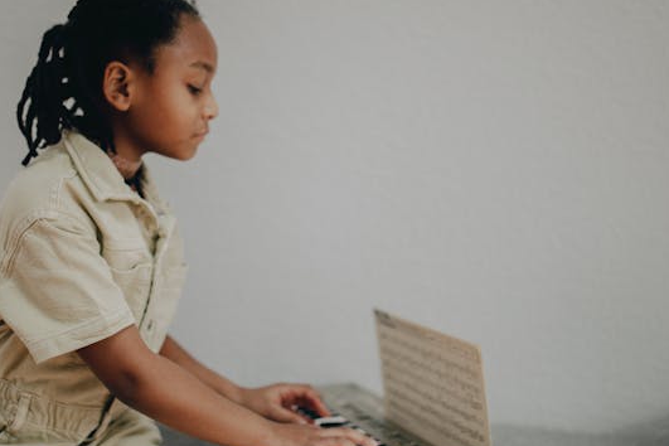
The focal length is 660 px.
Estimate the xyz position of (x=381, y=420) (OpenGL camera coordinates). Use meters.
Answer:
(0.09, -0.40, -1.33)

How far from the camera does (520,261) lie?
1.52 meters

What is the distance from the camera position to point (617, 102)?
1.43m

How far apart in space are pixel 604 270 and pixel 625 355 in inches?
7.8

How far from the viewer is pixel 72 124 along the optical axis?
1152 mm

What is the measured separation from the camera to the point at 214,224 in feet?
5.34

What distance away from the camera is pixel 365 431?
126cm

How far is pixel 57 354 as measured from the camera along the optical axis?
92 centimetres

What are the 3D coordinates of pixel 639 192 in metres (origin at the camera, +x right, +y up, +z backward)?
(0.65, 0.07, -1.43)

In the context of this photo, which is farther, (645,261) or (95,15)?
(645,261)

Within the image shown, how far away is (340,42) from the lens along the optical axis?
1.57 m

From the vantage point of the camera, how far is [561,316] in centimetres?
152

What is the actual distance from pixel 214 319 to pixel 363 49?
0.76 metres

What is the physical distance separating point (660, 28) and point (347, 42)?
0.67 m

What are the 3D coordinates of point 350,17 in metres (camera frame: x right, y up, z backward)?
(0.04, 0.49, -1.56)

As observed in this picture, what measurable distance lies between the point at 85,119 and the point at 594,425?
1.28 m

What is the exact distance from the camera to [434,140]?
1548 mm

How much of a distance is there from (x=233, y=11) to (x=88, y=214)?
0.75m

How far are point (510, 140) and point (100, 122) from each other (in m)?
0.89

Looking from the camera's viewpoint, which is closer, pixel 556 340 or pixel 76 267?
pixel 76 267

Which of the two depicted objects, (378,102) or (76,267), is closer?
(76,267)
